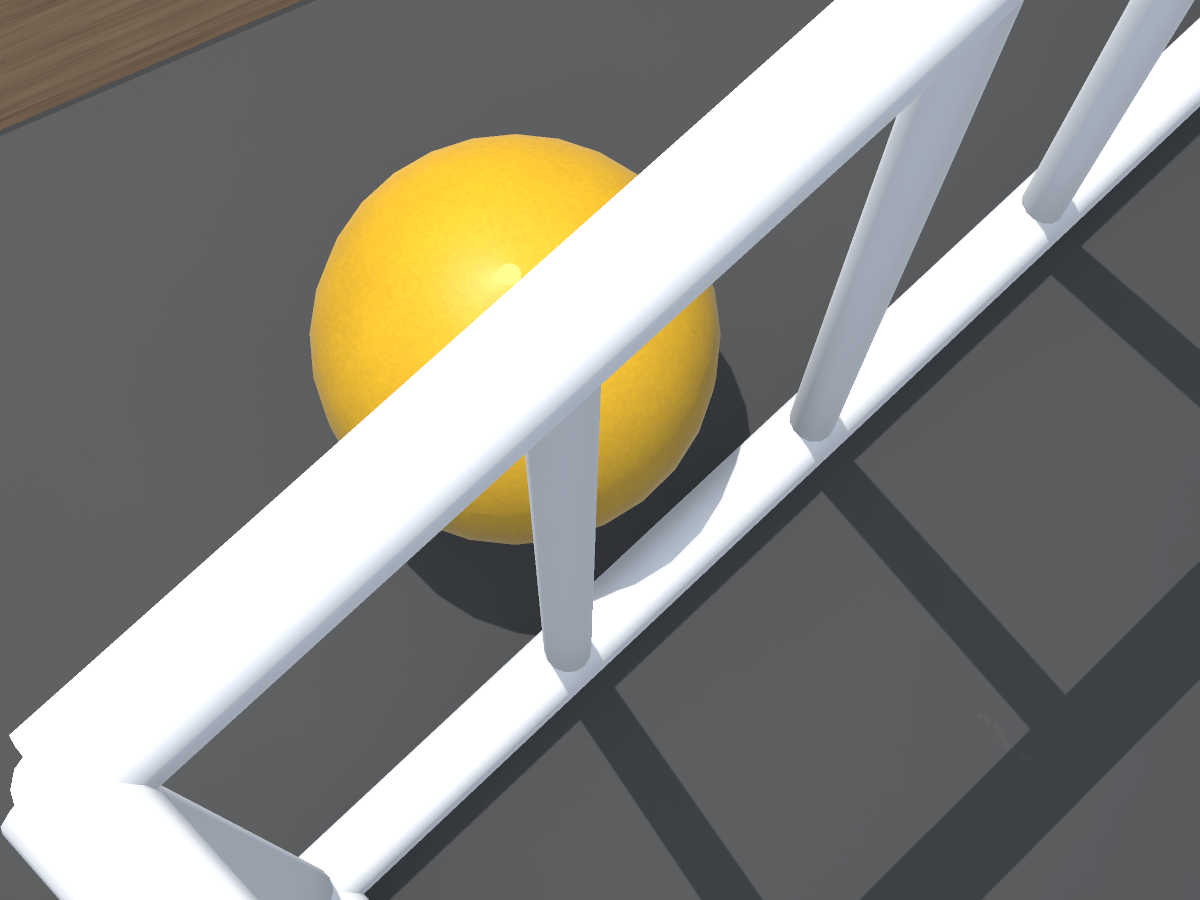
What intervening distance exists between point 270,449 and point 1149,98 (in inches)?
6.03

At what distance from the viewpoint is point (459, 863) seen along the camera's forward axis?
334mm

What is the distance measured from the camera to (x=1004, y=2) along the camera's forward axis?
18.1 centimetres

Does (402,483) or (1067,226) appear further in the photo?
(1067,226)

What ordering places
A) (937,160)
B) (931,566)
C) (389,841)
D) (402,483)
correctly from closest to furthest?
(402,483), (937,160), (389,841), (931,566)

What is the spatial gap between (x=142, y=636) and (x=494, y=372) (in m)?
0.03

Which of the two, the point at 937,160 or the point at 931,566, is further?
the point at 931,566

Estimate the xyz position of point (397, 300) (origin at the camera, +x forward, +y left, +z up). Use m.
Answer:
(0.298, 0.028, 0.020)

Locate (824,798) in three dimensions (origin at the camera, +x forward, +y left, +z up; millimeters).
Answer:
(337, -35, -54)

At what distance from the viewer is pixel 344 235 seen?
0.31 metres

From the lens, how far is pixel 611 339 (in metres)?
0.17

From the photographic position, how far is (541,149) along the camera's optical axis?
0.31 metres

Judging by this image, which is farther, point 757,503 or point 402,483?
point 757,503

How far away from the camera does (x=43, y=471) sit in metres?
0.35

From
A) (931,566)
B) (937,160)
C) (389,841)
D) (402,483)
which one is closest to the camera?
(402,483)

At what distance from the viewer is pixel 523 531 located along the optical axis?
12.28 inches

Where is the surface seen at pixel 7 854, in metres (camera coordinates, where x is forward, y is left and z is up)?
(0.334, 0.091, -0.062)

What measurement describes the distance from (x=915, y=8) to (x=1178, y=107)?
191 mm

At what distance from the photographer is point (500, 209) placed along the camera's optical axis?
29.8 centimetres

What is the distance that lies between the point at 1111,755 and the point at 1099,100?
10.3 cm

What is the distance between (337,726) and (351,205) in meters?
0.09

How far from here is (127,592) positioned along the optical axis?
34.4 cm
